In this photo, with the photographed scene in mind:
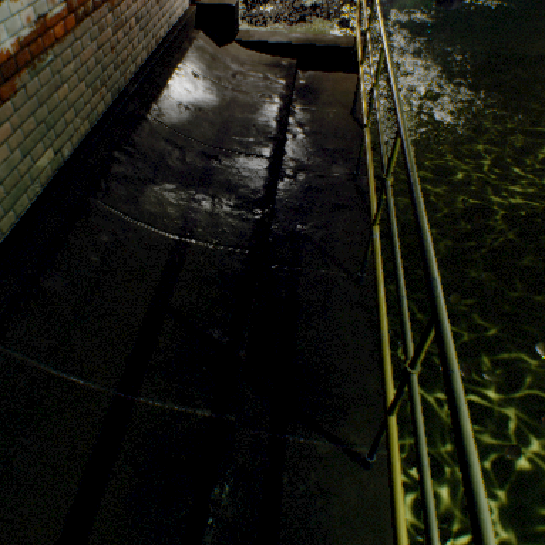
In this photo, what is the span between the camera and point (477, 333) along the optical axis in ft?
30.9

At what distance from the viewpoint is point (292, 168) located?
4.32 metres

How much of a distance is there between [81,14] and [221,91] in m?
2.11

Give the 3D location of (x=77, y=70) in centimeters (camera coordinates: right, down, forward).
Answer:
(-141, -146, 302)

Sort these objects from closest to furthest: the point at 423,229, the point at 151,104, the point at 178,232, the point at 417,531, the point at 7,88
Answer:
the point at 423,229 < the point at 7,88 < the point at 178,232 < the point at 151,104 < the point at 417,531

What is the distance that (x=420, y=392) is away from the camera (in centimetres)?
857

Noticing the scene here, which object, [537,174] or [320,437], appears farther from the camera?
[537,174]

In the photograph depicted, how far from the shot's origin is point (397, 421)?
809 cm

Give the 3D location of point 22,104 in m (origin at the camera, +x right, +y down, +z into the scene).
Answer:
(-1.48, -1.00, 2.47)

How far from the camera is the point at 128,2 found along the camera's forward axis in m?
3.67

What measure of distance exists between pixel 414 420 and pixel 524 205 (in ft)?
38.8

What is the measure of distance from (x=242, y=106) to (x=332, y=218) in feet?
6.11

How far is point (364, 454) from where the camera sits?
2518 mm

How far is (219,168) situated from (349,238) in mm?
1307

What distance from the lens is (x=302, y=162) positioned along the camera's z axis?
14.4ft

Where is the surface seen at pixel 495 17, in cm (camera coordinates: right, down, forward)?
(804, -929, 1621)

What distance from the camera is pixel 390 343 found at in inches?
358

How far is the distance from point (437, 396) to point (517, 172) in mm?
8408

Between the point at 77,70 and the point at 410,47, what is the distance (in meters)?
17.3

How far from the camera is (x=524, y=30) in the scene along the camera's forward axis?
16466 mm

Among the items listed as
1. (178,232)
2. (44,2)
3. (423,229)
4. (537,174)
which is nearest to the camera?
(423,229)

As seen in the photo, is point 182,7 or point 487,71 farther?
point 487,71

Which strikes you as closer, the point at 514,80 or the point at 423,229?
the point at 423,229
